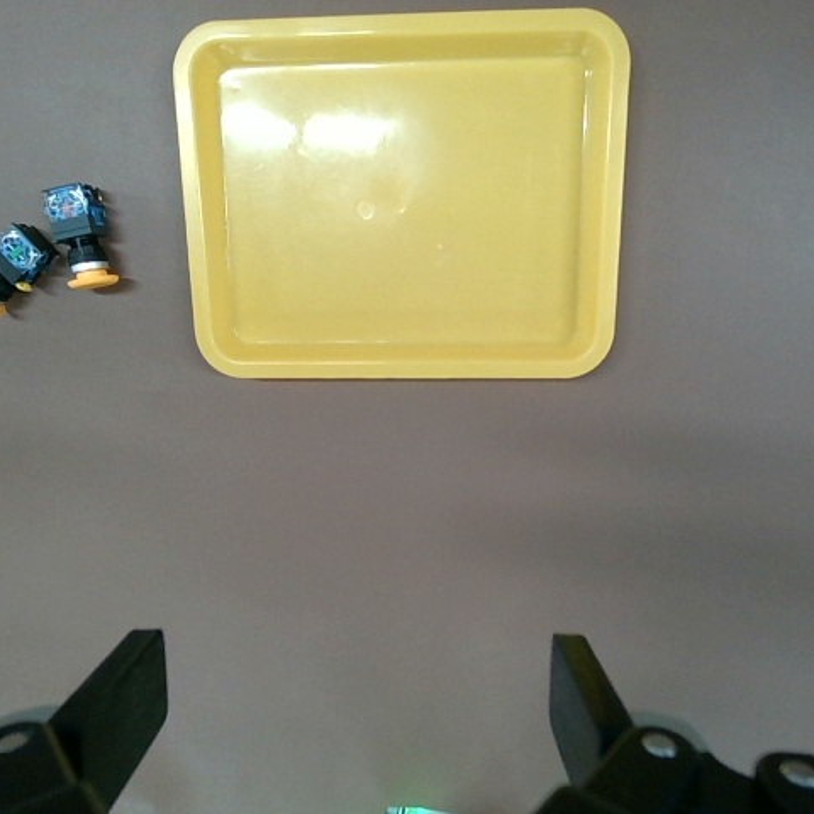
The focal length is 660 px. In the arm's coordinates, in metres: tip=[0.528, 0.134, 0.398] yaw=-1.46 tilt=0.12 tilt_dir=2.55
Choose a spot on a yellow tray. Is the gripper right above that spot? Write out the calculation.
Yellow tray: at (404, 194)
Where the gripper would land: (427, 381)
Gap right in the picture ≈ -0.018 m
Gap up in the picture ≈ 0.152 m
Picture right, in the arm's axes = (cos(yaw), sin(yaw)) = (cos(-1.46), sin(-1.46)) = (0.111, -0.994)
Picture up, in the arm's axes = (-sin(yaw), cos(yaw)) = (0.994, 0.111)
Move = gap right × picture right + gap up × picture up = -0.018 × (0.111, -0.994) + 0.152 × (0.994, 0.111) = (0.149, 0.035) m
Target = tip + move = (0.528, 0.134) + (0.149, 0.035) = (0.677, 0.169) m
Length of the move = √(0.149² + 0.035²) = 0.153 m
Lined up (within 0.02 m)? 0.153 ≥ 0.02, so no
